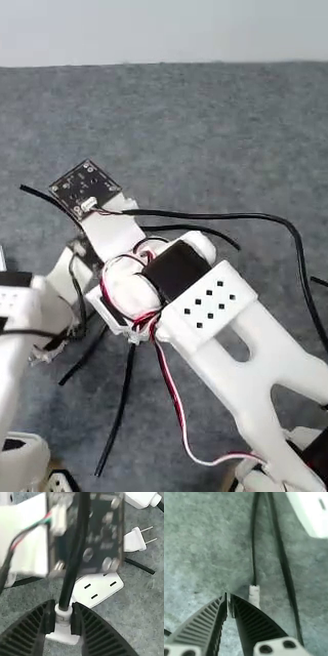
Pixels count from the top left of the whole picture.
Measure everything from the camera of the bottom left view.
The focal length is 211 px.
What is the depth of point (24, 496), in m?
0.216
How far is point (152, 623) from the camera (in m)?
0.226
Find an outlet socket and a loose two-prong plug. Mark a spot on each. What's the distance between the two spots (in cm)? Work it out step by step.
Outlet socket: at (100, 586), depth ≈ 20.3 cm
Loose two-prong plug: at (136, 539), depth ≈ 20.5 cm
Difference in the image plane ≈ 5.7 cm
Depth difference = 20.5 − 20.3 = 0.2 cm
Distance = √(difference in the image plane² + depth difference²) = √(5.7² + 0.2²) = 5.7 cm
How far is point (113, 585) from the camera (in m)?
0.203
